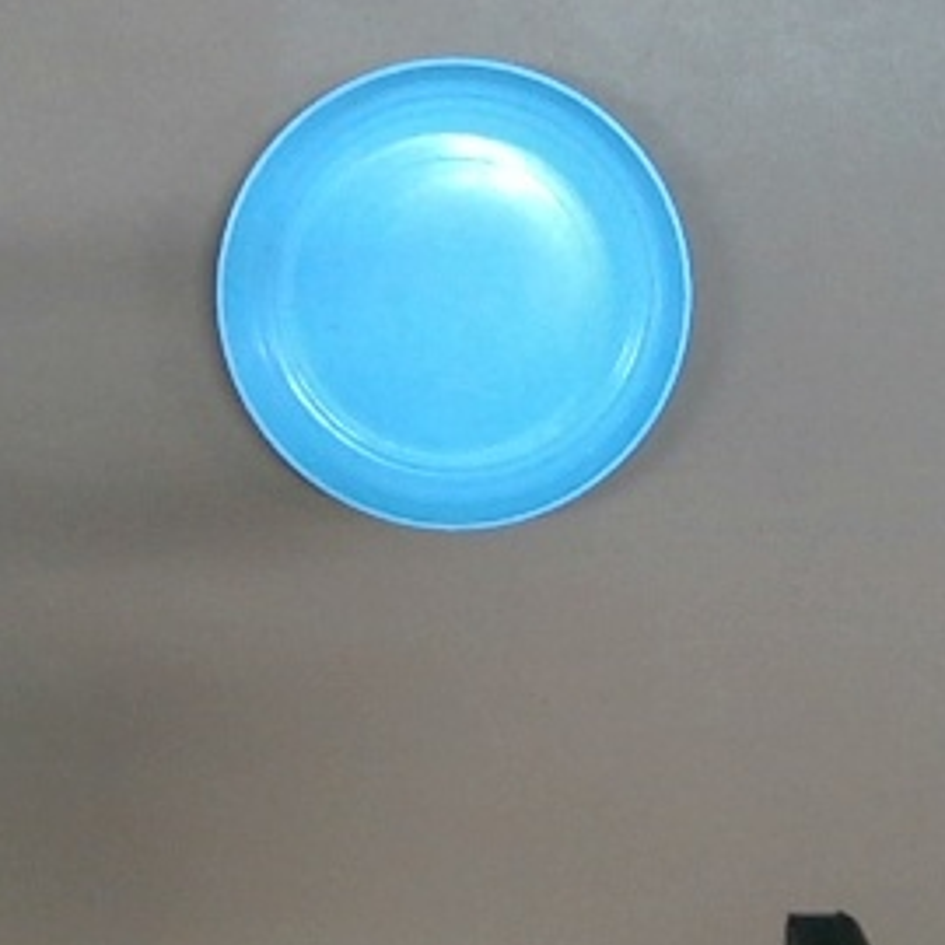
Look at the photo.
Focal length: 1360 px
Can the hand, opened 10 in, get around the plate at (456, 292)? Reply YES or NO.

YES.

